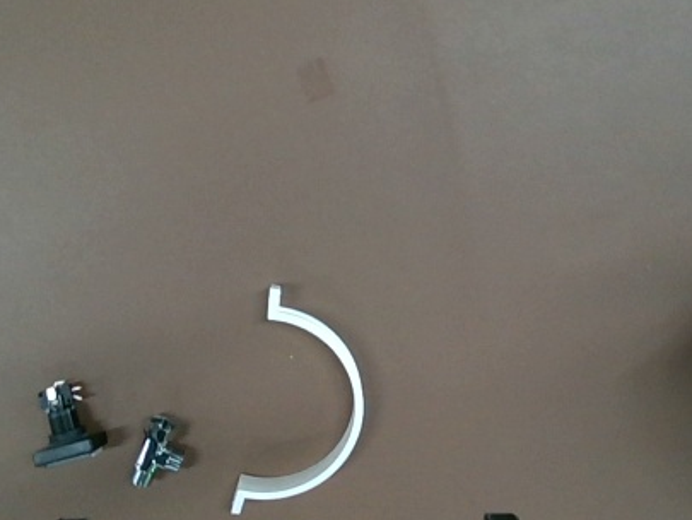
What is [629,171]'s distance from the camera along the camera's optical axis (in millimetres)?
543

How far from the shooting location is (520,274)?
0.55 meters

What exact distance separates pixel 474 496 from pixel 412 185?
0.27 metres

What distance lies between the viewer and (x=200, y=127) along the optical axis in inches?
20.64

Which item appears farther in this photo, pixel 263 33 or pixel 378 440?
pixel 378 440

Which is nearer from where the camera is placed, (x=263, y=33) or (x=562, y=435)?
(x=263, y=33)

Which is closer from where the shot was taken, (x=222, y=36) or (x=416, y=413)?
(x=222, y=36)

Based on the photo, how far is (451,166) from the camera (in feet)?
1.76

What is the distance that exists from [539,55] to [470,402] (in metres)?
0.29

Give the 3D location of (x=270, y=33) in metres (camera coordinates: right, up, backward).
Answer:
(-0.059, 0.176, -0.518)

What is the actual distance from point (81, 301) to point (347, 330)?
22.0cm

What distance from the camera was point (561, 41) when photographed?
529 millimetres

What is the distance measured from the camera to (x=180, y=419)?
0.55 m

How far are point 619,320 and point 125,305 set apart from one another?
41.1 cm

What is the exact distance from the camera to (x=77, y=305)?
0.54m

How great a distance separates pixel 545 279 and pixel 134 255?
338mm

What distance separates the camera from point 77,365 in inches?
21.37

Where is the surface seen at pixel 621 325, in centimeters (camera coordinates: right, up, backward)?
(23.1, -5.6, -55.8)

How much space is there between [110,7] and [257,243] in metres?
0.21

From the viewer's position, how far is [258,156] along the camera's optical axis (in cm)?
52.9

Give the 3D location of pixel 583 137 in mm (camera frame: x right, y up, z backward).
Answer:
(191, 98, -538)
